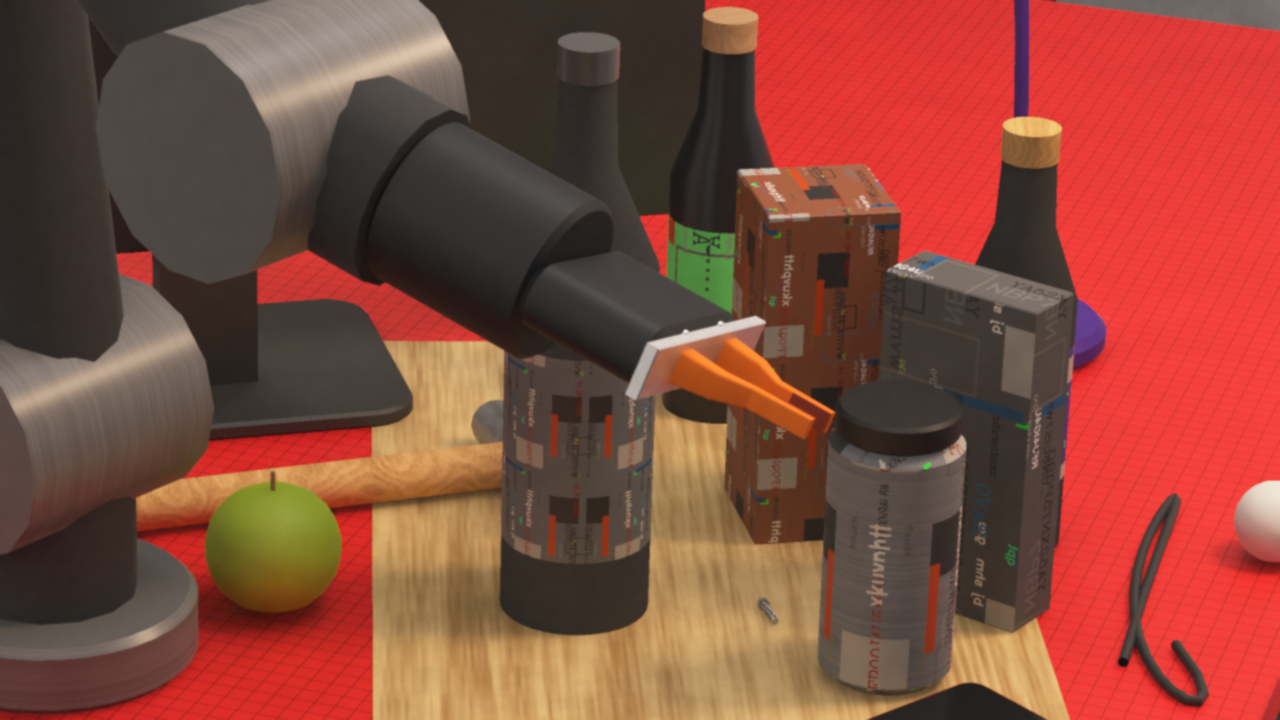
Give the 3D distance separating the bolt at <767, 610> and the surface at <279, 135>. Around 0.51 meters, point to point.
I need the actual distance from the box at <812, 330> to the surface at <658, 135>, not the on-screen one. My estimate is 0.27 meters.
camera to the bolt at <767, 610> distance pls Estimated at 2.10 meters.
I'm trying to tell which is farther from the camera, the box at <812, 330> or the surface at <631, 378>. The box at <812, 330> is the farther one.
